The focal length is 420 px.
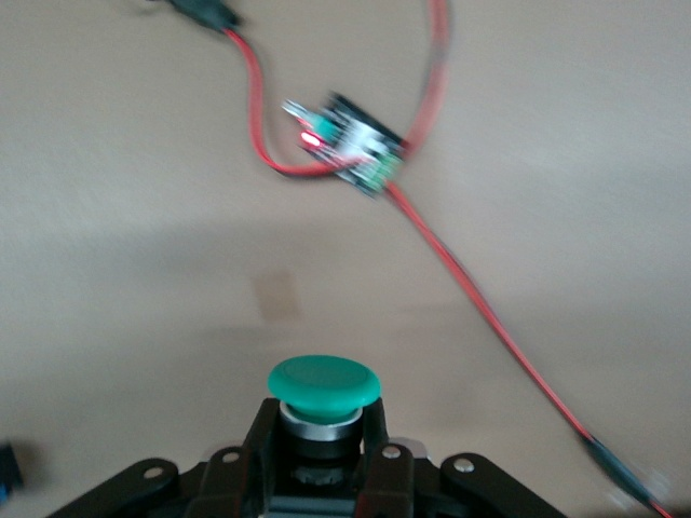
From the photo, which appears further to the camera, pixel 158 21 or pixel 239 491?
pixel 158 21

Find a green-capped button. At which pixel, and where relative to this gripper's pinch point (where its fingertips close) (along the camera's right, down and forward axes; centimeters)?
(324, 386), offset (0.2, -2.3, -2.9)

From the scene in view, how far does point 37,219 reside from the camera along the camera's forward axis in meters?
0.240

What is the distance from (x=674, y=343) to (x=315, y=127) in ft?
0.779

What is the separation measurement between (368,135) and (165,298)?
14.9 centimetres

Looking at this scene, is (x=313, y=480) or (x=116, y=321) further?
(x=116, y=321)

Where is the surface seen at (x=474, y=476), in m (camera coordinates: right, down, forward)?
(0.031, 0.053, 0.104)

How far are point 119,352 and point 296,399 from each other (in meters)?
0.170

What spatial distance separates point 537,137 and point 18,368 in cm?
33.3

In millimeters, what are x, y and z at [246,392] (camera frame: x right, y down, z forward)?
(-62, 78, 252)

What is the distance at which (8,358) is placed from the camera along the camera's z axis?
0.832 feet

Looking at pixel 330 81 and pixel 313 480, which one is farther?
pixel 330 81

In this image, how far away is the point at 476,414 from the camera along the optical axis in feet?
0.821

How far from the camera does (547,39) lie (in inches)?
8.53

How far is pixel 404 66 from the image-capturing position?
220 millimetres

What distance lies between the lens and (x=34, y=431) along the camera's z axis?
26.0cm

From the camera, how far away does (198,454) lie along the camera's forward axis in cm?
26.0

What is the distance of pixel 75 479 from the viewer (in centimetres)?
26.5
